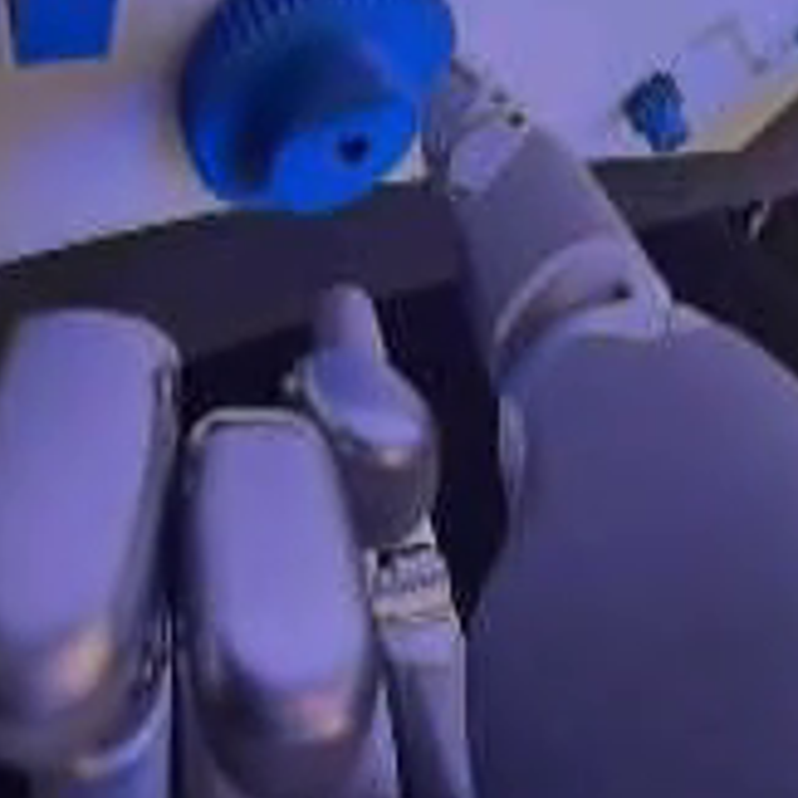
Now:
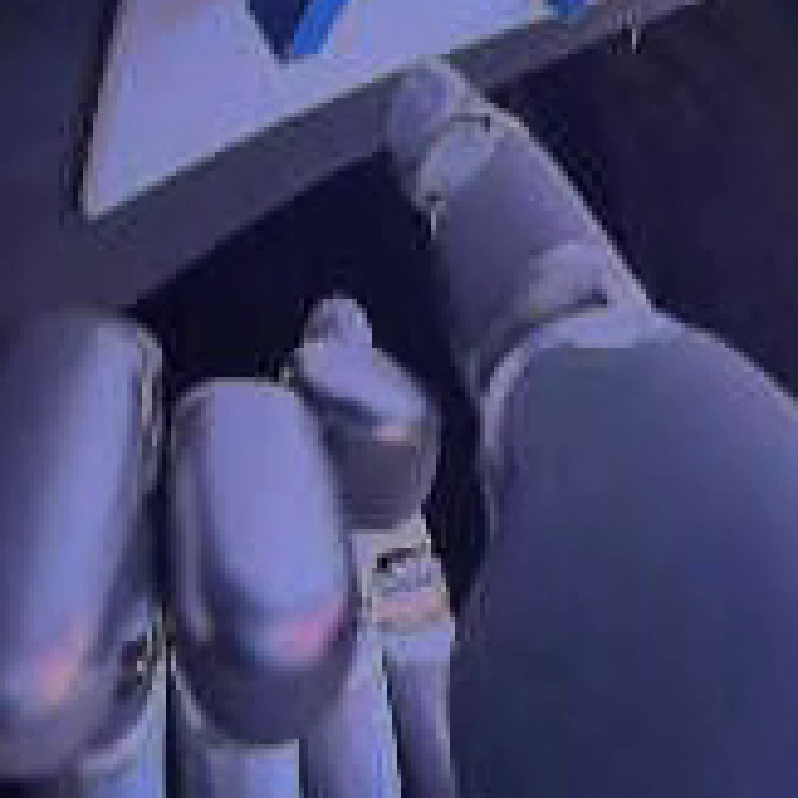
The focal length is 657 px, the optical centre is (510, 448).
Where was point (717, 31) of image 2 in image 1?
out of view
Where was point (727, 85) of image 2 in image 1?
out of view
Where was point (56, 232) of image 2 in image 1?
out of view
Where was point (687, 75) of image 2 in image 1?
out of view
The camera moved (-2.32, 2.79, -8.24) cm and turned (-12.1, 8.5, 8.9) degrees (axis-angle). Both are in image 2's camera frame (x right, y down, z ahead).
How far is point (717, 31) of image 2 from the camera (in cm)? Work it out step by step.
In image 1: out of view, so can't triangulate
Depth ≈ 156.1 cm
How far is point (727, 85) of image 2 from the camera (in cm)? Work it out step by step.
In image 1: out of view, so can't triangulate
Depth ≈ 149.4 cm
